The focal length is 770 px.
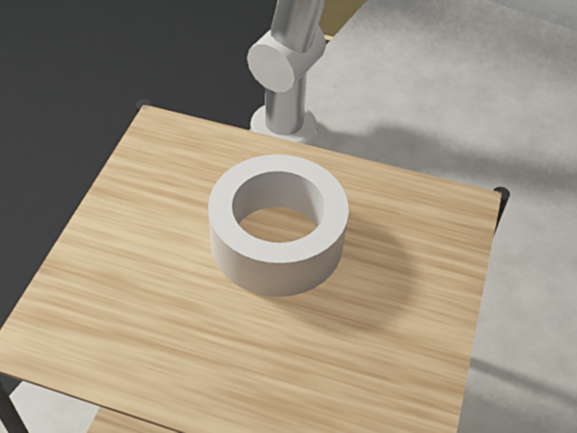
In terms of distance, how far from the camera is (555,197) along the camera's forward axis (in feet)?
3.602

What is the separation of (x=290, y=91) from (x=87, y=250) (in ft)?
1.546

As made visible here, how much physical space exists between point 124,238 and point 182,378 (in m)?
0.144

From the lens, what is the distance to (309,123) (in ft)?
3.691

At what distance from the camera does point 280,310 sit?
0.622 m

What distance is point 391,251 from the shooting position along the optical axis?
0.663 metres

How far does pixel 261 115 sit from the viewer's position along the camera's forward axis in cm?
113.1

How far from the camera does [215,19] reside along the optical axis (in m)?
2.706

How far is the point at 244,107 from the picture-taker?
7.970 feet

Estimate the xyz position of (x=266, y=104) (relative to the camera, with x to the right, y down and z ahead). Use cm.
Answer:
(-3.1, -15.7, 108.4)

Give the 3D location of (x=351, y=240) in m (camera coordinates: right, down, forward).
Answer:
(0.054, 0.021, 0.669)

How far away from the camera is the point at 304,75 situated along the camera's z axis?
103.7cm

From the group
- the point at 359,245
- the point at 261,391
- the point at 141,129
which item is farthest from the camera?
the point at 141,129

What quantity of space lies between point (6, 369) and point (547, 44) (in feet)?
3.465

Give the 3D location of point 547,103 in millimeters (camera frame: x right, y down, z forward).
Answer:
(403, -176, 1220)

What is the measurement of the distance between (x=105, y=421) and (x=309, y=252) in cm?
39.5

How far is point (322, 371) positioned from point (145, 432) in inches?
13.51

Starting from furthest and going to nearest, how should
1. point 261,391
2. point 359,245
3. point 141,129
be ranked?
point 141,129, point 359,245, point 261,391

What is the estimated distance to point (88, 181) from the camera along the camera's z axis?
2.215 metres

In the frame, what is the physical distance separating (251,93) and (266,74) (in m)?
1.473

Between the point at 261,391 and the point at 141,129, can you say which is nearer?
the point at 261,391

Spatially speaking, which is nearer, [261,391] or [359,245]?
[261,391]
